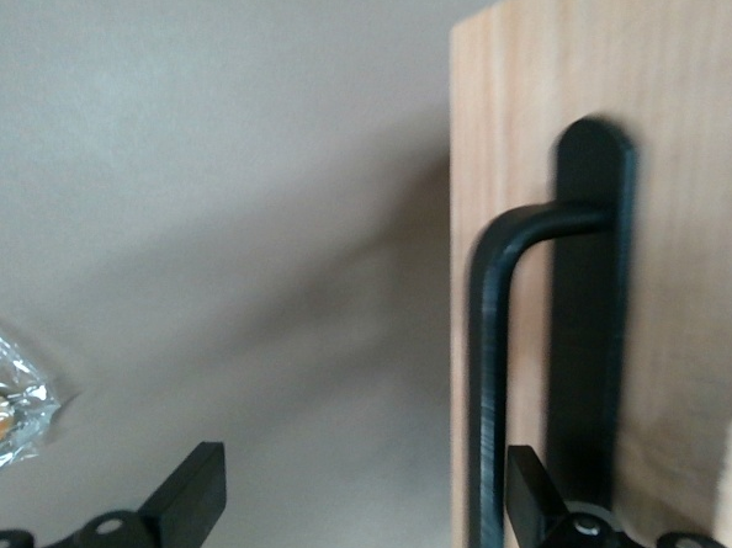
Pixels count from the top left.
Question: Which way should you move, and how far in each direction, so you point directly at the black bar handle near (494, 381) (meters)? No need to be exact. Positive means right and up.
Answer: 0.04, 0.03

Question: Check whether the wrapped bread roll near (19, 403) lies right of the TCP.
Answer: no

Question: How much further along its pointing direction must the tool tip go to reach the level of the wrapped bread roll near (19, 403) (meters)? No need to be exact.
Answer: 0.12

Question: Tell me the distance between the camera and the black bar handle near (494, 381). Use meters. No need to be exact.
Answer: 0.13

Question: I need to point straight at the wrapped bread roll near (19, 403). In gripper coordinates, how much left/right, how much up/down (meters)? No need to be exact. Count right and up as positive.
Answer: -0.22, -0.05

